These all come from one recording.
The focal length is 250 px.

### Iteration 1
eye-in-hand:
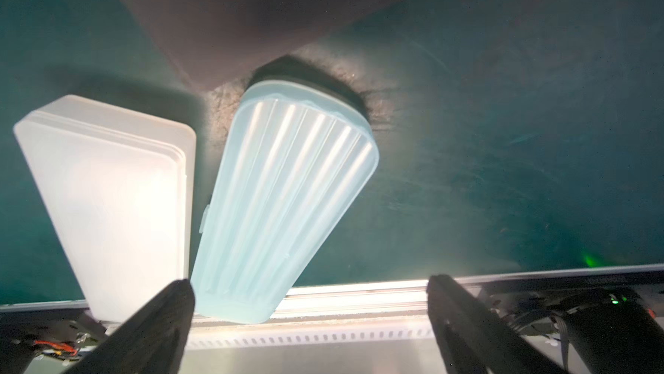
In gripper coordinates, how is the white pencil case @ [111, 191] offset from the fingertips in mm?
The fingertips need to go 103 mm left, 14 mm up and 47 mm forward.

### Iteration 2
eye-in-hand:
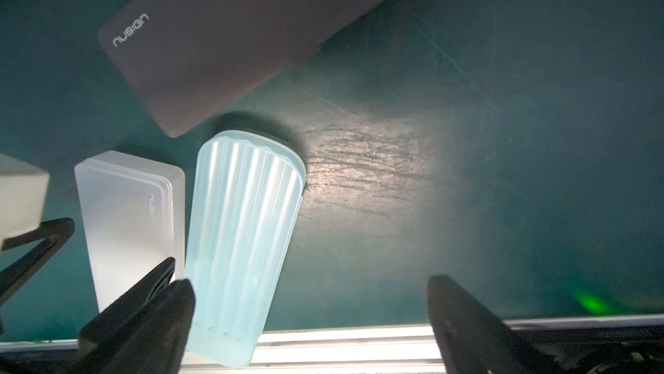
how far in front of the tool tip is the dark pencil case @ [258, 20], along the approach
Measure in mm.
85 mm along the approach axis.
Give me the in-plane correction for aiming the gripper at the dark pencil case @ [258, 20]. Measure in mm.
26 mm left and 89 mm up should do it.
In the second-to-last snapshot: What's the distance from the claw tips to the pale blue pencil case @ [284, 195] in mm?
Estimated at 55 mm.

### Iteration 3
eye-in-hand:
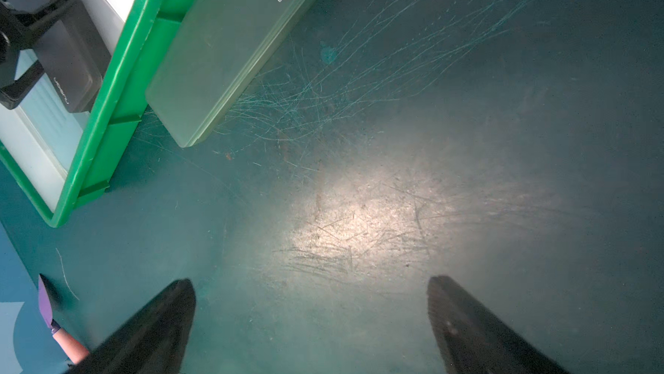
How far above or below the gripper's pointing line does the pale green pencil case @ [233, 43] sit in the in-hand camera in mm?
Offset is 73 mm up.
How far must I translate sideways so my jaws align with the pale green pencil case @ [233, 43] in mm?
About 59 mm left, I think.
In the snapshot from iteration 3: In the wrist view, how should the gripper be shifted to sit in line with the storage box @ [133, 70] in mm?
156 mm left and 52 mm up should do it.
